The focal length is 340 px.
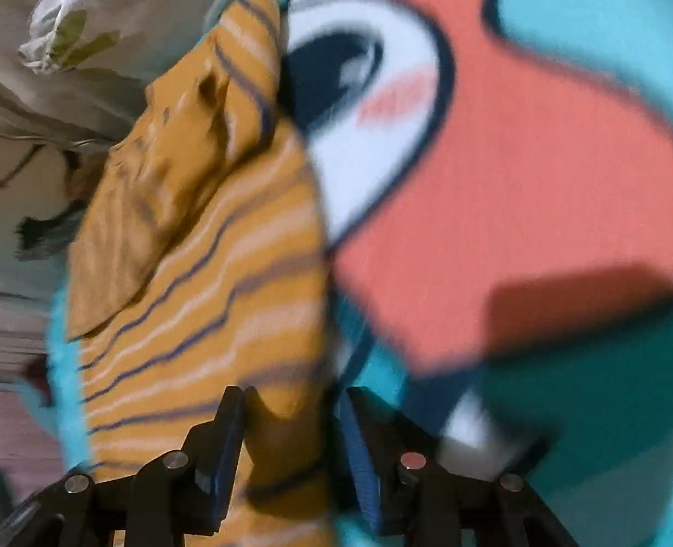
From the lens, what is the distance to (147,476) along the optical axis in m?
0.060

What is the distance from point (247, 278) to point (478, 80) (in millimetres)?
128

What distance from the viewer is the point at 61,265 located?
1.729ft

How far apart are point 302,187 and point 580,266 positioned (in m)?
0.112

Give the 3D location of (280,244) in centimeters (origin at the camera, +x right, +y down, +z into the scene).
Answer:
(-2.3, -1.2, 13.9)

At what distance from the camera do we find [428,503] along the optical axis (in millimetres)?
60

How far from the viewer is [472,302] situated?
0.321 ft

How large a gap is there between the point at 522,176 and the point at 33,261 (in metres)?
0.707

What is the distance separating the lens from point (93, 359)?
0.299 meters

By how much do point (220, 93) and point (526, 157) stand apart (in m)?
0.166

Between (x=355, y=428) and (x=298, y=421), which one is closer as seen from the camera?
(x=355, y=428)

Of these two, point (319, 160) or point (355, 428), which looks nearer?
point (355, 428)

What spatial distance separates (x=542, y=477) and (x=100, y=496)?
4.75 inches

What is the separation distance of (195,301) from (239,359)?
6.4cm

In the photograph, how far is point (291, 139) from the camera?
0.156 metres

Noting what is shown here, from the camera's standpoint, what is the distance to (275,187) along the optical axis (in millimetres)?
151

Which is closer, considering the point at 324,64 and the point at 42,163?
the point at 324,64

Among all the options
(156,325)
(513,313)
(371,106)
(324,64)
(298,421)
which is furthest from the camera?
(156,325)

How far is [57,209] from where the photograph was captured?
385 mm

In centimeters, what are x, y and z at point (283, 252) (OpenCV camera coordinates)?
(-2.1, -0.9, 13.7)

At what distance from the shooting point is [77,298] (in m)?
0.315

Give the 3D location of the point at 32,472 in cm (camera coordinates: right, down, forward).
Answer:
(-162.0, 104.8, 101.3)

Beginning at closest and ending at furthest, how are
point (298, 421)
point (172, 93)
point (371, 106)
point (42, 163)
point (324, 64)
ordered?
1. point (298, 421)
2. point (371, 106)
3. point (324, 64)
4. point (172, 93)
5. point (42, 163)
